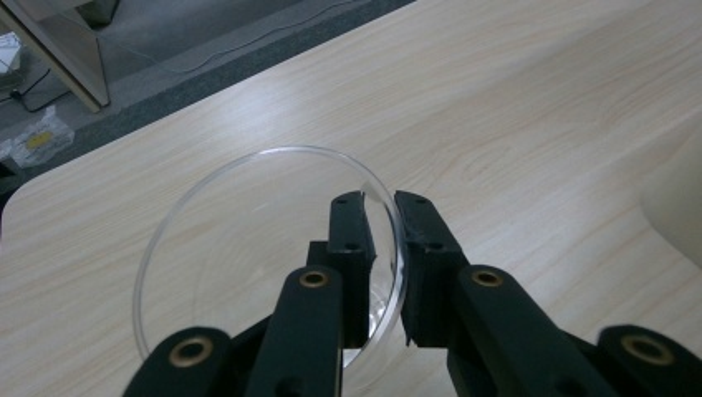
The tub near 674,199 is at a depth of 16 centimetres.
From the viewpoint, the surface at 229,63 is farther than the surface at 346,255 by approximately 133 centimetres.
Relative to the camera, the surface at 57,371 sits at a depth of 18 centimetres.
In this photo, of the surface at 598,174 and the surface at 363,280, the more distant one is the surface at 598,174.
